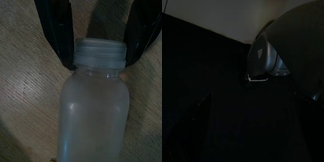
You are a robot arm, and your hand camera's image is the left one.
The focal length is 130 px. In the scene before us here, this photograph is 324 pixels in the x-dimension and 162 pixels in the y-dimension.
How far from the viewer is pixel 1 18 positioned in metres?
0.130

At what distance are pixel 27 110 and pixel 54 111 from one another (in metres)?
0.030

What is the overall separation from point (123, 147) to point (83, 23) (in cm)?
13.2

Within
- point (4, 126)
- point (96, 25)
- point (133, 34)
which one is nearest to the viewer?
point (133, 34)

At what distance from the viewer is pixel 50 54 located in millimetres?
130

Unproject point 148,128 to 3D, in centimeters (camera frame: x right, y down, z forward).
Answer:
(6.8, 4.8, 13.4)

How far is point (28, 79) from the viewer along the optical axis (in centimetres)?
13.8

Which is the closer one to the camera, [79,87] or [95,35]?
[79,87]

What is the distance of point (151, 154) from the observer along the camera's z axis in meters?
0.140

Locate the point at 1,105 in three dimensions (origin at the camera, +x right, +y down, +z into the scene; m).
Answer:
(-0.087, 0.027, 0.150)

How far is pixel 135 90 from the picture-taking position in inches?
5.00

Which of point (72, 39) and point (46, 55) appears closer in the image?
point (72, 39)

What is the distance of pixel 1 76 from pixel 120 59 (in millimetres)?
120

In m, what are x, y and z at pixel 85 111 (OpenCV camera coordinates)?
(0.003, 0.020, 0.090)

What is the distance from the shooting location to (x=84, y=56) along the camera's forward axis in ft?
0.281

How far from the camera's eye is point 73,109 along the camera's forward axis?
3.55 inches

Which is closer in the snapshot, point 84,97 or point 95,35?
point 84,97

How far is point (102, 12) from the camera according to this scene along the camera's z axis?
117 mm

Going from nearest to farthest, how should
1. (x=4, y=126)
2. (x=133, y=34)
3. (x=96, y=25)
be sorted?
(x=133, y=34) < (x=96, y=25) < (x=4, y=126)

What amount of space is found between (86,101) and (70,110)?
1.2cm

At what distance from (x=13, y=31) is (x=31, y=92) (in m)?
0.061

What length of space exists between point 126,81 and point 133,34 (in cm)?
5.8

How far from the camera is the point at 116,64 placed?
0.086 metres
